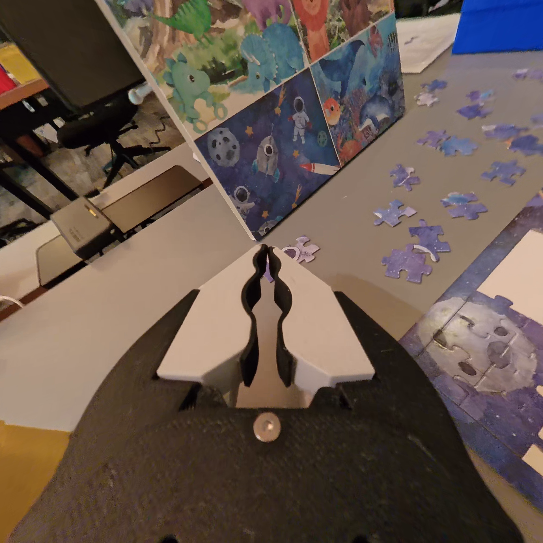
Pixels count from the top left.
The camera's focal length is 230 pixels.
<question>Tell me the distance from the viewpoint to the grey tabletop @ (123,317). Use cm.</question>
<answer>23.7 cm</answer>
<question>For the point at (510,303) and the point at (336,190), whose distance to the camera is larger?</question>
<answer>the point at (336,190)</answer>
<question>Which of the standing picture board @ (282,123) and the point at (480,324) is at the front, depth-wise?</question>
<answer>the point at (480,324)</answer>
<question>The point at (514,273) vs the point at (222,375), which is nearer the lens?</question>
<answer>the point at (222,375)</answer>
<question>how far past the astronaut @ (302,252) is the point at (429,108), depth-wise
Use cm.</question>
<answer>9.6 cm</answer>
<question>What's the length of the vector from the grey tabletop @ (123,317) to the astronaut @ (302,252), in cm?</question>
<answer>19.8 cm</answer>
